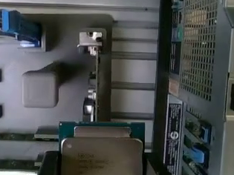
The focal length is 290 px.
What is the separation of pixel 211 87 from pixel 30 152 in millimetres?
239

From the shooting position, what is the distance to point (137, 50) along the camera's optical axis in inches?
14.88

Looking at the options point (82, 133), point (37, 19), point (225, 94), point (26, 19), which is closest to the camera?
point (82, 133)

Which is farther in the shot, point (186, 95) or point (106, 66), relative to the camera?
point (106, 66)

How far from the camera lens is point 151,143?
1.277ft

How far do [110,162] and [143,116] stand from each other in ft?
0.81

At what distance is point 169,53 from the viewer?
36.5 centimetres

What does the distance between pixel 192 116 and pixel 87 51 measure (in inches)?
5.60

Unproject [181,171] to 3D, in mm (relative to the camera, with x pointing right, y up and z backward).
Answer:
(78, -103, -376)

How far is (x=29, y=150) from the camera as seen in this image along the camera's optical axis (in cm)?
36.8

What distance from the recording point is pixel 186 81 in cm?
30.7

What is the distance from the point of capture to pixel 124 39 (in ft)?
1.23

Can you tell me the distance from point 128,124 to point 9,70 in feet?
0.83

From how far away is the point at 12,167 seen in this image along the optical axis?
0.36 m

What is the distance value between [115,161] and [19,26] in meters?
0.14

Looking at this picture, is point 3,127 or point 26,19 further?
point 3,127

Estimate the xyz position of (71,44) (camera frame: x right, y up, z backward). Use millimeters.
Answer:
(-57, 53, -361)

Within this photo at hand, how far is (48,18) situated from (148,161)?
0.885ft

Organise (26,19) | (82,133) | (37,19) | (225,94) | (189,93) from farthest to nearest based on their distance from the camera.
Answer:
(37,19) → (189,93) → (26,19) → (225,94) → (82,133)

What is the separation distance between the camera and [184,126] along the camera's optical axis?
1.196 ft

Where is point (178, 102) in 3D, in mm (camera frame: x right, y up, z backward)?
(75, -18, -374)

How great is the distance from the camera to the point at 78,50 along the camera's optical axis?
0.36 m

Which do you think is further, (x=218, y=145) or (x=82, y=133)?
(x=218, y=145)
